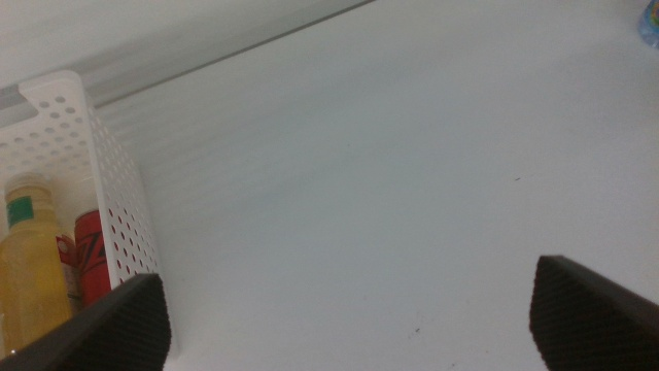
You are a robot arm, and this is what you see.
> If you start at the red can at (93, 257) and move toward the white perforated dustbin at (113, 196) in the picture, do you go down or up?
up
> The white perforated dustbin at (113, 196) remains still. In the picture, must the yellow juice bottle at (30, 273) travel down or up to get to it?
up
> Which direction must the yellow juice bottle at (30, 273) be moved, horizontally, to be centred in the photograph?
right
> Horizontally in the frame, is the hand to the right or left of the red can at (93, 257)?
right
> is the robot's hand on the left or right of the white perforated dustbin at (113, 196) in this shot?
right
